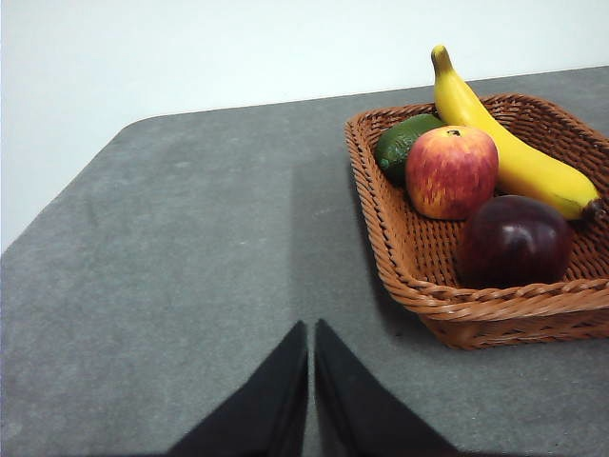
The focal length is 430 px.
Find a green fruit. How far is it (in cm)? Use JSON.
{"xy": [403, 144], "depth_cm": 37.4}
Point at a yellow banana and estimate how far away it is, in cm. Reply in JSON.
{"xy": [504, 152], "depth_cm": 35.1}
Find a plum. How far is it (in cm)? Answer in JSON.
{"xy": [516, 240], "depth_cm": 24.2}
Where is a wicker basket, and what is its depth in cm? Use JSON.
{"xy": [447, 303], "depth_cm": 20.5}
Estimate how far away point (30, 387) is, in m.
0.26
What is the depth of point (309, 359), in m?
0.26
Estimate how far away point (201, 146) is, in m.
0.58
